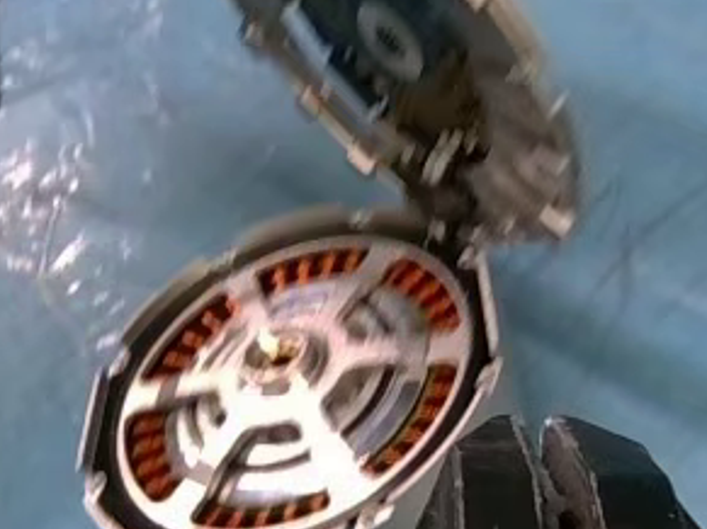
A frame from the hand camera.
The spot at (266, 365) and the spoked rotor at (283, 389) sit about 0.9 cm from each other.
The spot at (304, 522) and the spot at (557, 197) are 7.5 cm apart.
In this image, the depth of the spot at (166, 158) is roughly 34.0 cm.
